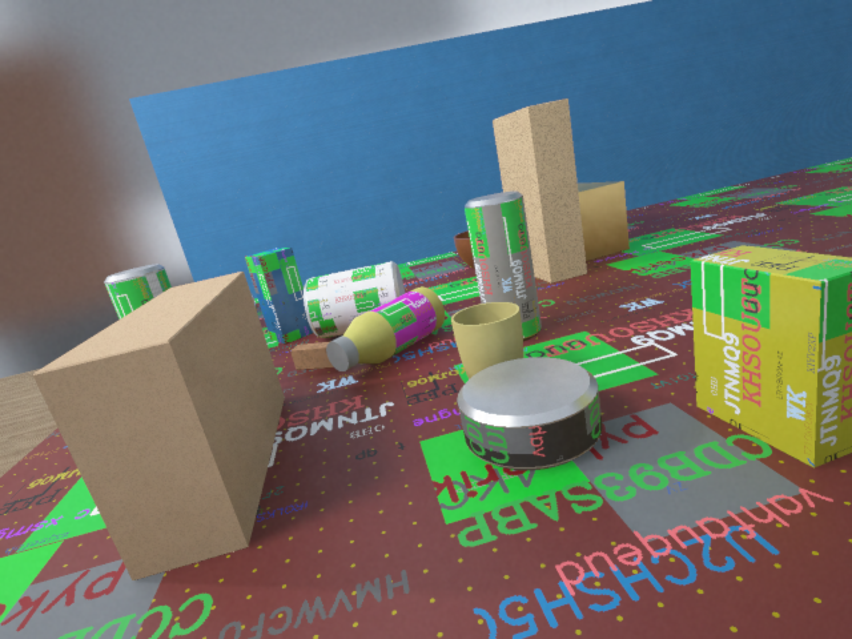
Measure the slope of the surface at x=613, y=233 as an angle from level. 90 deg
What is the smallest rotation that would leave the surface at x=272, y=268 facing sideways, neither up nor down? 0 deg
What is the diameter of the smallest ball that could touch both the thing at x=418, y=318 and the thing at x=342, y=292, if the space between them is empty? 1.0 centimeters
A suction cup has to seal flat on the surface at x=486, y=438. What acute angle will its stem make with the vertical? 90 deg
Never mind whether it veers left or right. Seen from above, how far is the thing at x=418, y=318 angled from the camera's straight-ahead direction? 44 deg
